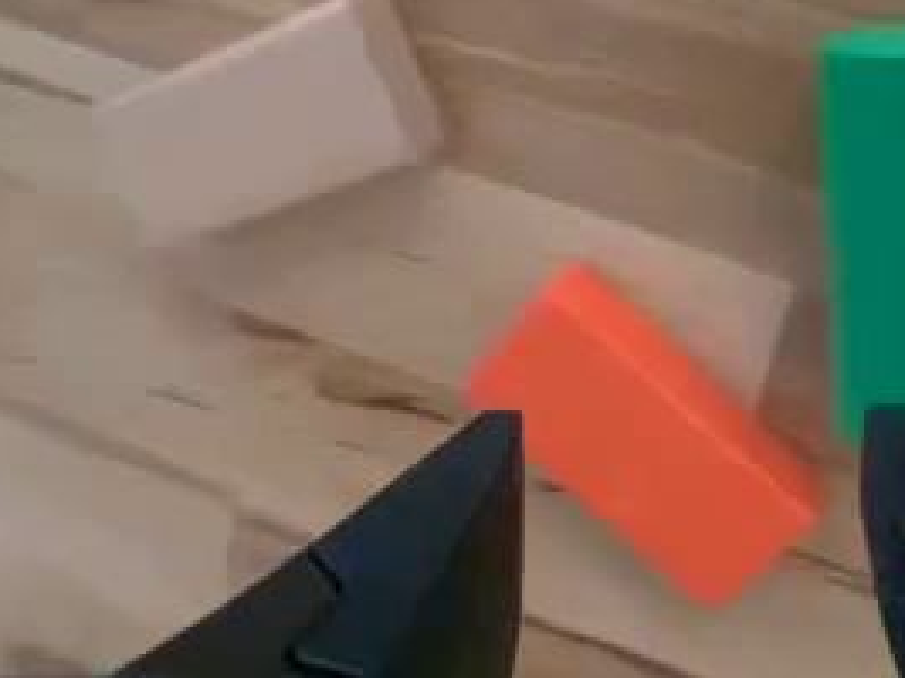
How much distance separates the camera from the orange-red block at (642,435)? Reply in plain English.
Approximately 7.4 inches.

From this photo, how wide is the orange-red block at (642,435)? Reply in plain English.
My estimate is 1.2 inches.

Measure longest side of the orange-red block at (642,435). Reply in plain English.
I'd say 2.3 inches.

